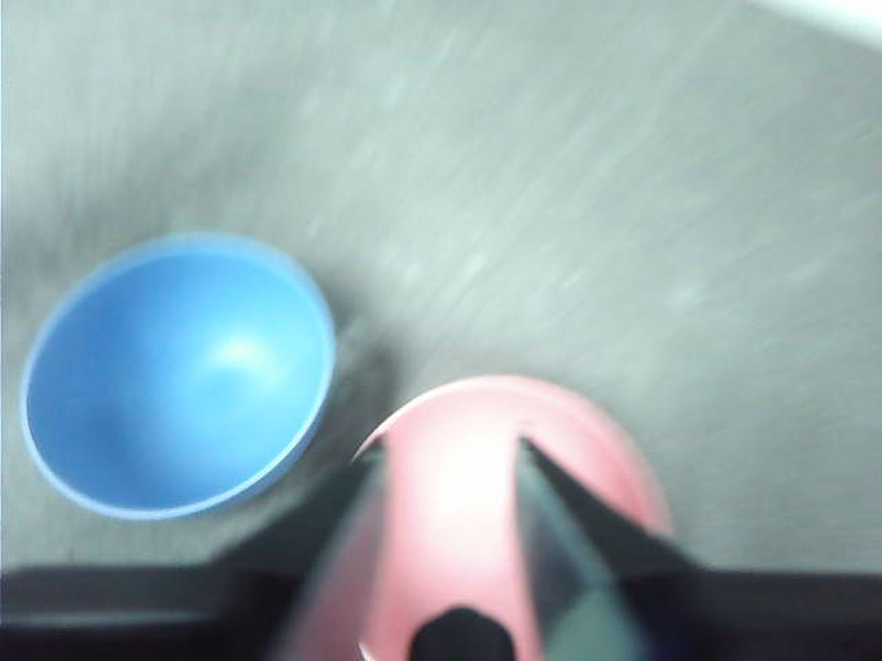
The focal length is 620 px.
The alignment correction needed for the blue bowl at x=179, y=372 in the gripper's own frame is 15.6 cm left and 8.1 cm down.
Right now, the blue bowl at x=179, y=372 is 27.4 cm from the gripper tips.
